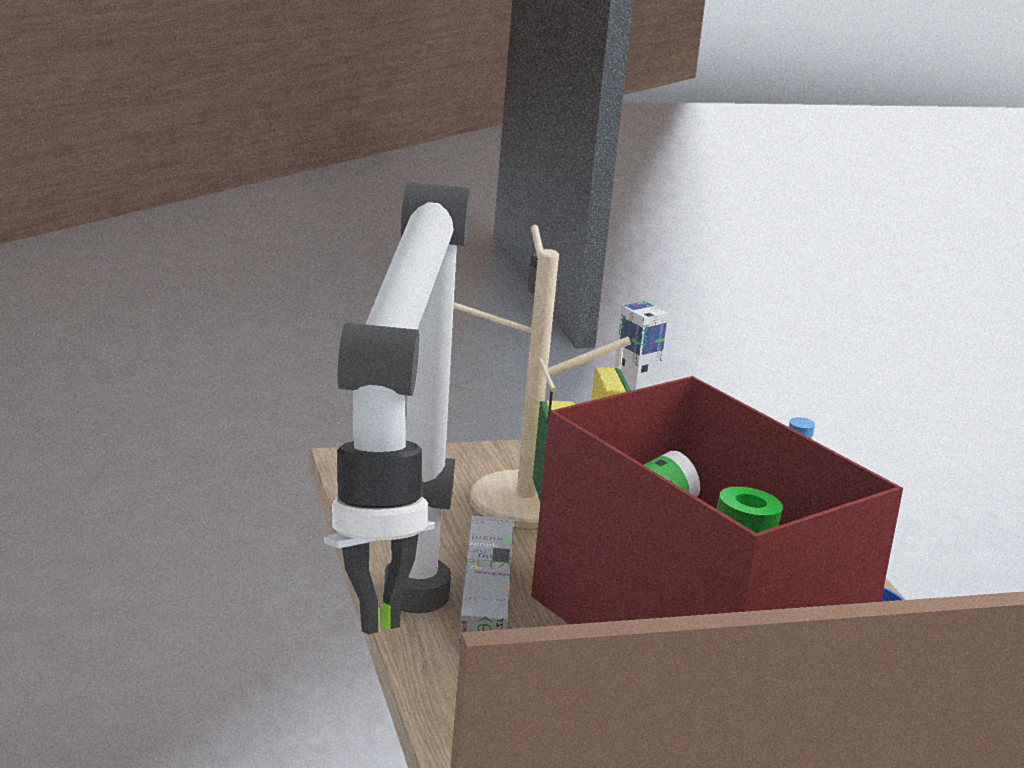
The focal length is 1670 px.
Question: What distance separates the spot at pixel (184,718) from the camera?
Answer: Roughly 2.61 m.

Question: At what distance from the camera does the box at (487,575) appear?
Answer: Approximately 1.75 m.

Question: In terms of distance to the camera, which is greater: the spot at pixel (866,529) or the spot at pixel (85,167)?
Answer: That's the spot at pixel (85,167).

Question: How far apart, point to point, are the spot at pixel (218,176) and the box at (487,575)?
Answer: About 3.51 m, straight-line.

